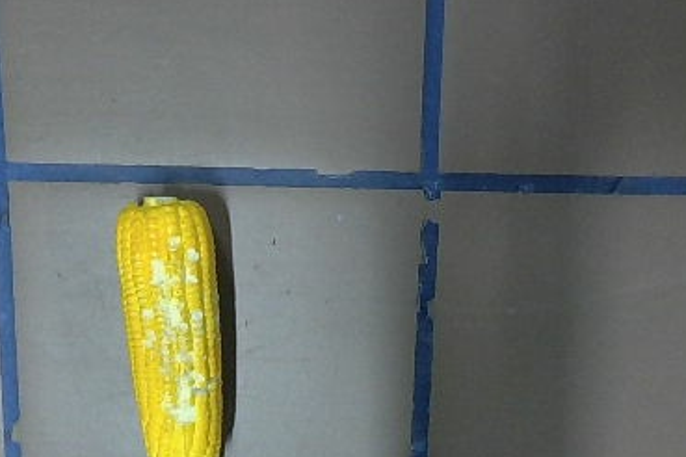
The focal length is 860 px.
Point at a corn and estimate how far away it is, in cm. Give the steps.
Position in the image: (166, 240)
Opposite edges: (131, 363), (220, 354)
Size in the image = sqrt((220 - 131)^2 + (363 - 354)^2) = 89 px
Physical size ≈ 4.6 cm
Distance = focal length * physical size / size in the image = 860 * 4.6 / 89 = 44.4 cm
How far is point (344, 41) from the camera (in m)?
0.458
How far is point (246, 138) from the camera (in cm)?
46.9
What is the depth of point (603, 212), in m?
0.475
